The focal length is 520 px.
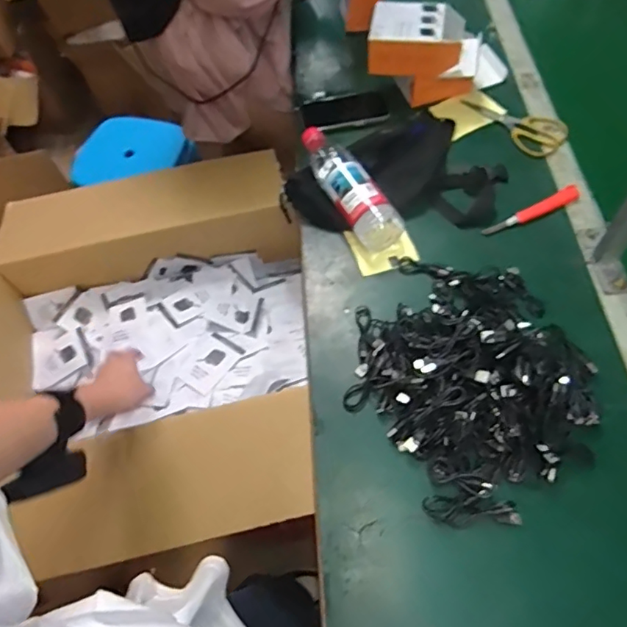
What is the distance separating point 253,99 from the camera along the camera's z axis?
40.82 inches

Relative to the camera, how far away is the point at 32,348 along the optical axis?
940mm

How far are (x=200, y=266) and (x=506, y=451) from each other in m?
0.61

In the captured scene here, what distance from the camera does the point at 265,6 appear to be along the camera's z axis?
810 millimetres

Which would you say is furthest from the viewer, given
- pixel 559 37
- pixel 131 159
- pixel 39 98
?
pixel 39 98

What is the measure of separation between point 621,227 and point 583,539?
0.38 metres

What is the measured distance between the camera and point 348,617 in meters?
0.55

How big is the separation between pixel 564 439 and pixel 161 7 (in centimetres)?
90.3

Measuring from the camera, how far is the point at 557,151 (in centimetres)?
82.9

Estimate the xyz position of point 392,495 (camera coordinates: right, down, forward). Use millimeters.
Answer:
(89, 206, 594)

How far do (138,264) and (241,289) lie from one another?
193mm

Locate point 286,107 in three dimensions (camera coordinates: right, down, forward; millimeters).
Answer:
(-54, -409, 1043)

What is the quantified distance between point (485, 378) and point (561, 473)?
0.14 metres

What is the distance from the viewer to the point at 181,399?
820 millimetres

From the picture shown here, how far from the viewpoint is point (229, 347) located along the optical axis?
0.86 metres

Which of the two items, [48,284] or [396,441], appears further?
[48,284]

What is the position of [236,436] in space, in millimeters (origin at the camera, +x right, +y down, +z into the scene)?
(-102, 163, 694)

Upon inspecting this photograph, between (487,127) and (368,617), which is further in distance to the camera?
(487,127)

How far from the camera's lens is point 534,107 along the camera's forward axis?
2.955 feet

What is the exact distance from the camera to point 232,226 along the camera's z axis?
97.3 cm

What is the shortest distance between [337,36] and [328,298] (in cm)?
61.6

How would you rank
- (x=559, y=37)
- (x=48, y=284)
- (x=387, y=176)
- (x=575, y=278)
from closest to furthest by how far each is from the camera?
(x=575, y=278)
(x=387, y=176)
(x=48, y=284)
(x=559, y=37)

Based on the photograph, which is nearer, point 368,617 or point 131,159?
point 368,617
